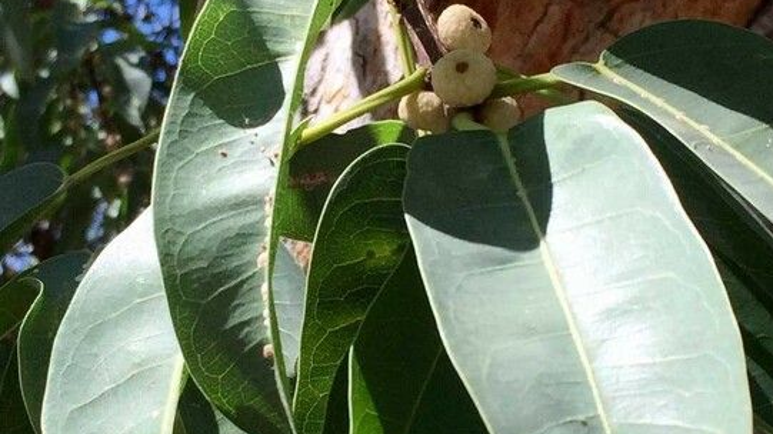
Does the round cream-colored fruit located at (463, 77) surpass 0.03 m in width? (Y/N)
N

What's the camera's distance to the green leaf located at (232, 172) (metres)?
The green leaf located at (232, 172) sits about 0.317 m away.

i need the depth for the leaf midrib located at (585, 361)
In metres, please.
I'd say 0.291 m.

